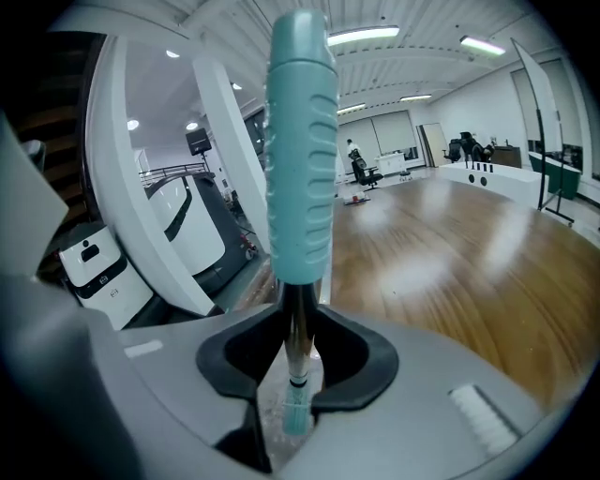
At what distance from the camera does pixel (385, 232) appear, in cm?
31.2
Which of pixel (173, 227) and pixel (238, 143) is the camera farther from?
pixel (238, 143)
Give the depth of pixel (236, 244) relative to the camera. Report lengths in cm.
132.9
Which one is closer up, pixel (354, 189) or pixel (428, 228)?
pixel (428, 228)
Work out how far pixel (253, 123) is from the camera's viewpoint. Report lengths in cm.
588.5
